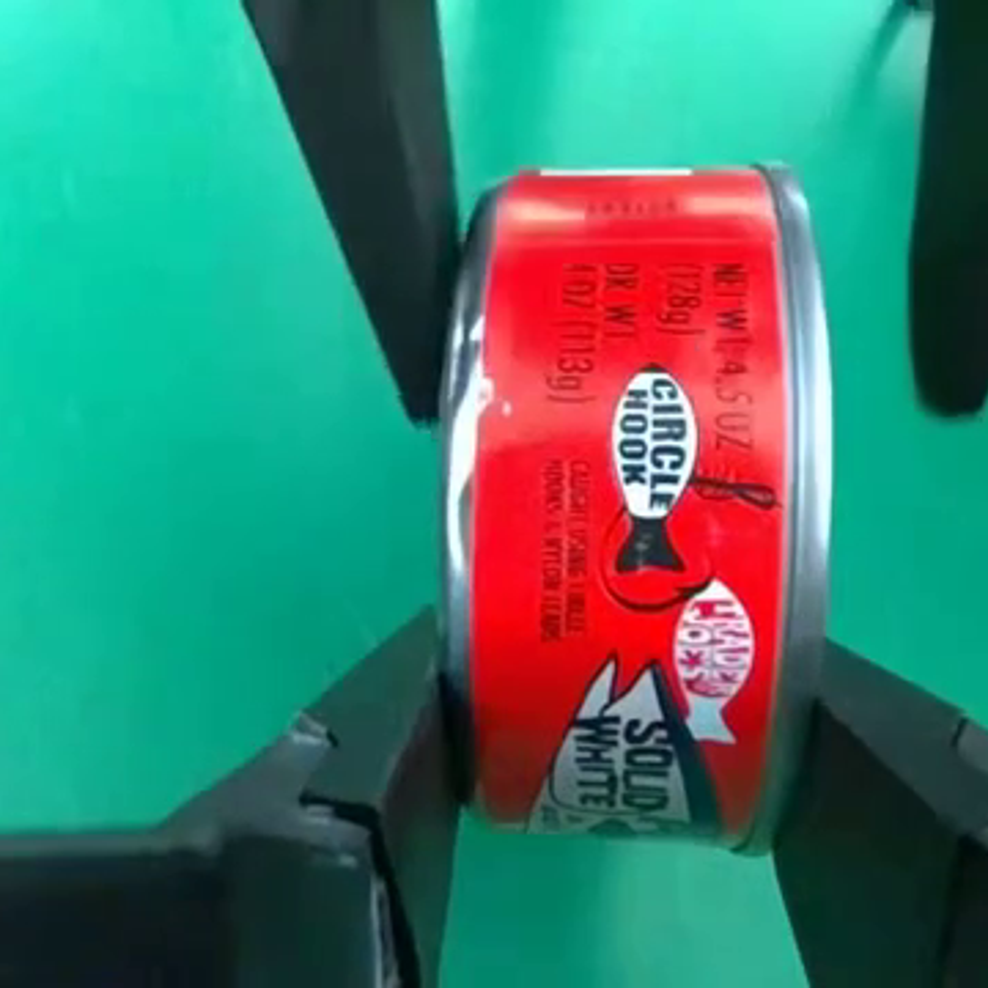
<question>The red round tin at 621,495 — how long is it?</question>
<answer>Around 7 cm, longest side.</answer>
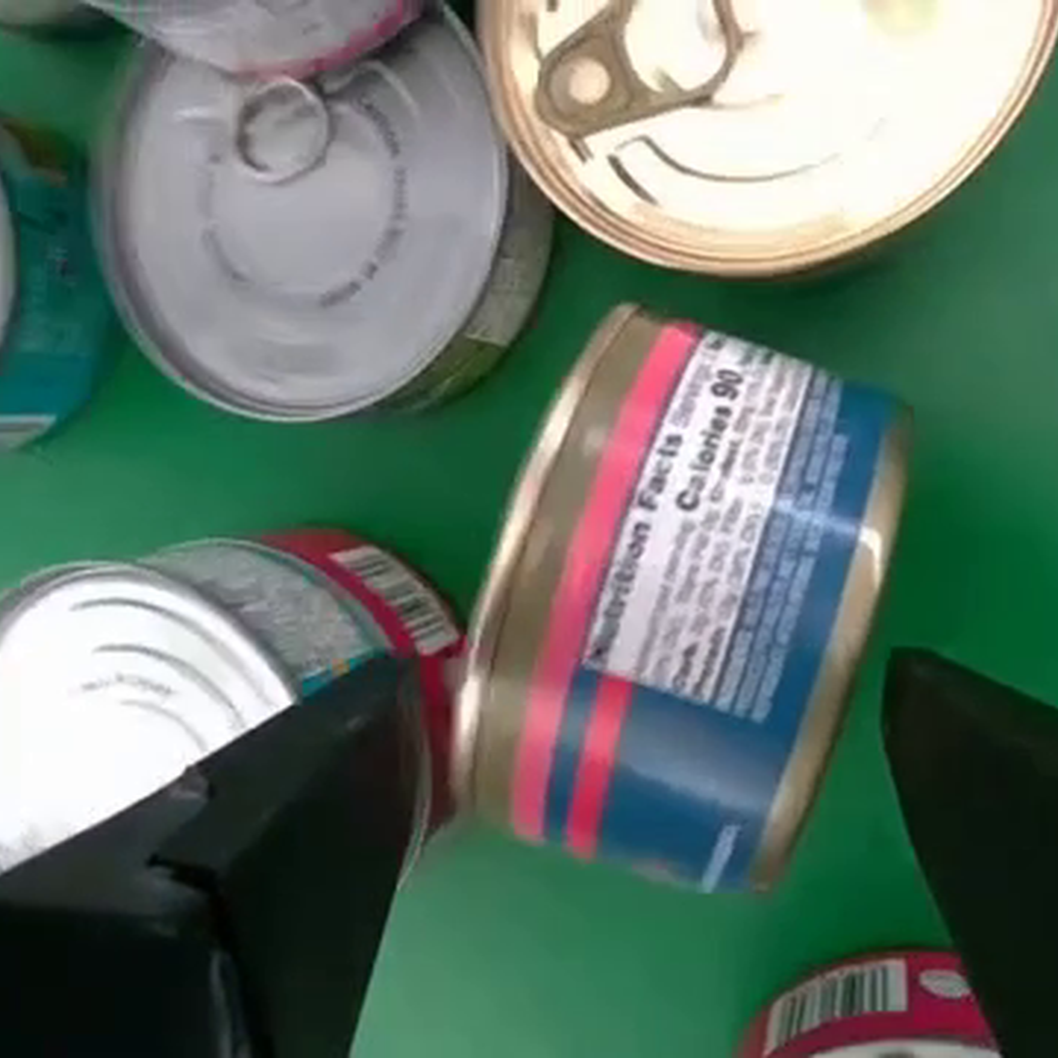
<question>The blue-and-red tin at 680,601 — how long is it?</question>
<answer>Around 6 cm, longest side.</answer>
